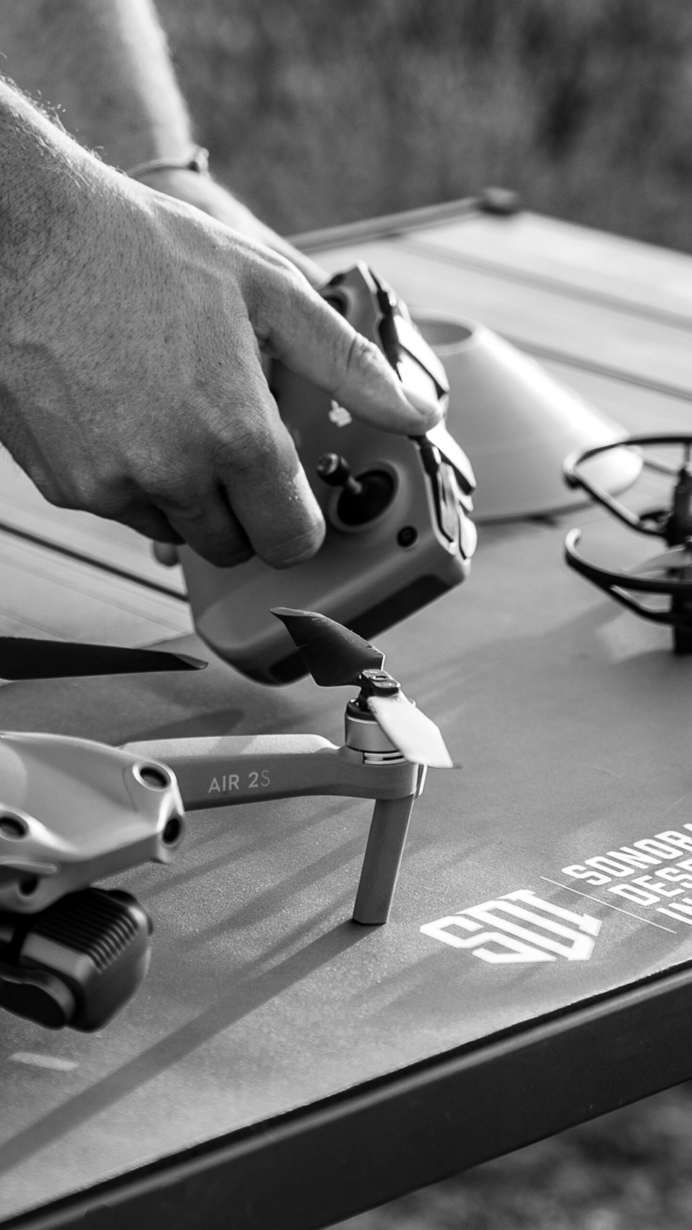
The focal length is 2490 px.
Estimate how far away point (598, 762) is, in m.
0.769
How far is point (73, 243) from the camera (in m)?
0.748
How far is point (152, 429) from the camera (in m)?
0.761
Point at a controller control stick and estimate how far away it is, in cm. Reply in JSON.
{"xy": [356, 490], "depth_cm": 82.1}
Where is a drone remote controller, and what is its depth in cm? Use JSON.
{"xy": [357, 503], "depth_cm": 82.5}
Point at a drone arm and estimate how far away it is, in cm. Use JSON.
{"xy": [274, 769], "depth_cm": 67.4}
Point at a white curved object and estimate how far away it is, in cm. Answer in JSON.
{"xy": [520, 422], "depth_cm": 98.3}
